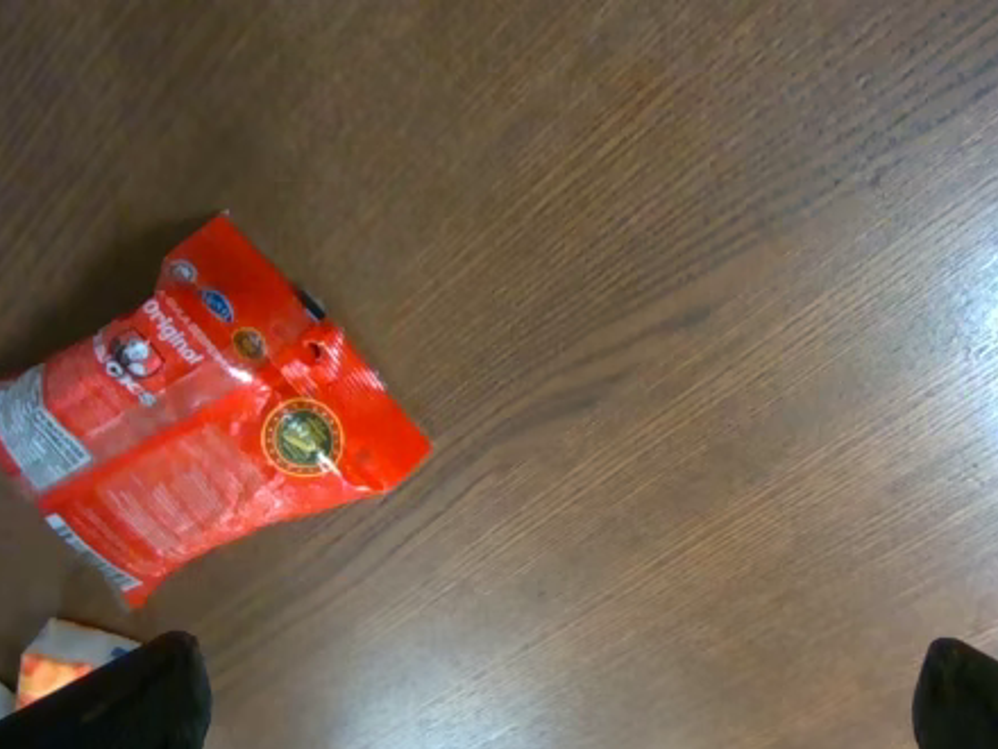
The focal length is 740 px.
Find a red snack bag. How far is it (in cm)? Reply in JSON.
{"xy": [209, 423], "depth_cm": 25.5}
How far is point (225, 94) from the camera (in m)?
0.246
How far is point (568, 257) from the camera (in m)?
0.256
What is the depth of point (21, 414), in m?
0.264
